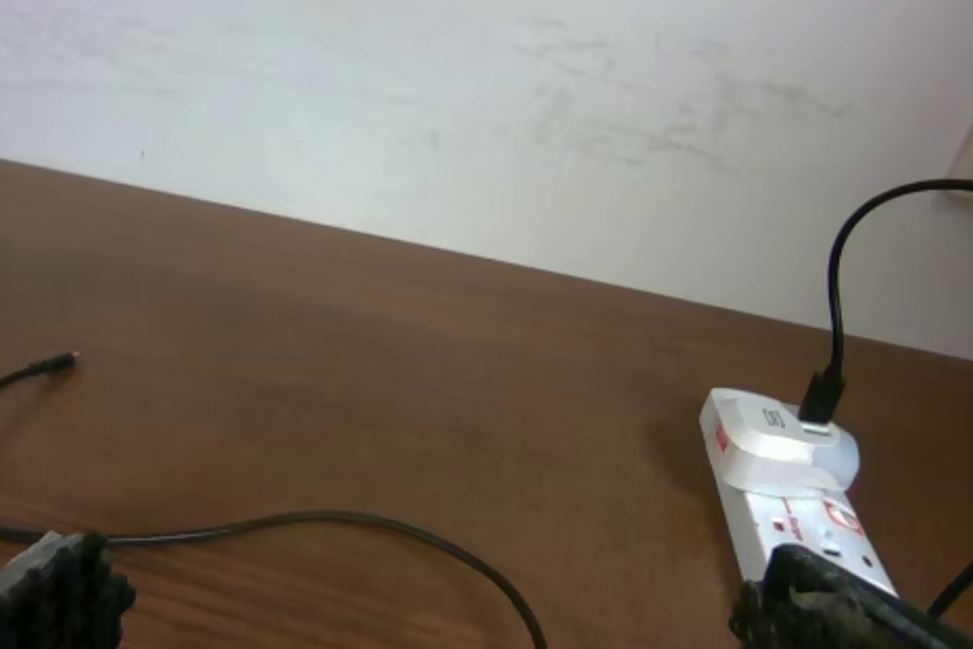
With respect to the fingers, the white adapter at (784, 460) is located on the right.
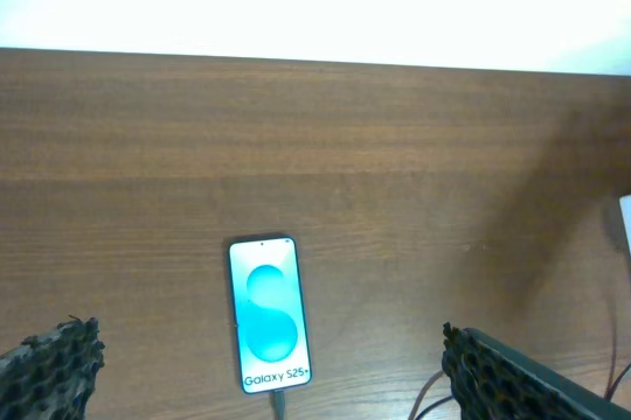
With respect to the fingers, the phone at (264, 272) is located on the left.
